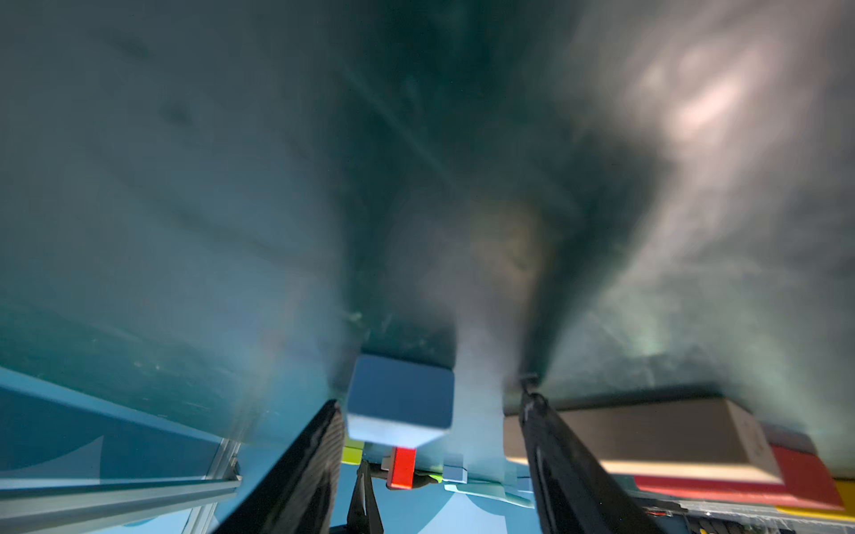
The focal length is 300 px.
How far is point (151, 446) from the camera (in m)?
0.43
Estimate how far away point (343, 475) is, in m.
0.63
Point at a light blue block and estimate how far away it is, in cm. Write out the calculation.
Position in the image: (399, 397)
Edges: (348, 394), (452, 412)
Size in pixels = √((452 - 348)² + (412 - 394)²) = 106 px
Actual size ≈ 2.9 cm
Depth = focal length · actual size / size in pixels = 300 · 2.9 / 106 = 8.2 cm
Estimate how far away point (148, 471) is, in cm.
42.3
